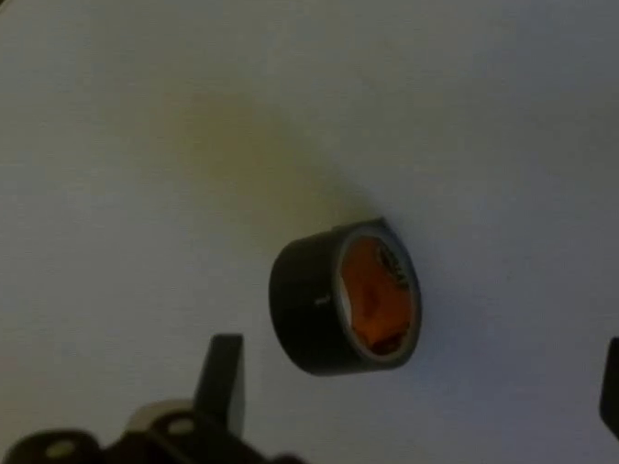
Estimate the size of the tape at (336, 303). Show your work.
Physical size: about 4.5 cm
Edges: (335, 228), (353, 373)
Size in the image = sqrt((353 - 335)^2 + (373 - 228)^2) = 146 px
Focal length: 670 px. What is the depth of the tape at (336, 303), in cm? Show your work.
Depth = focal length * physical size / size in the image = 670 * 4.5 / 146 = 20.7 cm
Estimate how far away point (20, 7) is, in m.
0.294
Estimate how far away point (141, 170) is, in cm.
28.9
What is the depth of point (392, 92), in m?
0.209
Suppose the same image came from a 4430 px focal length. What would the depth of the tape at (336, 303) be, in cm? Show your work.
Depth = focal length * physical size / size in the image = 4430 * 4.5 / 146 = 136.5 cm
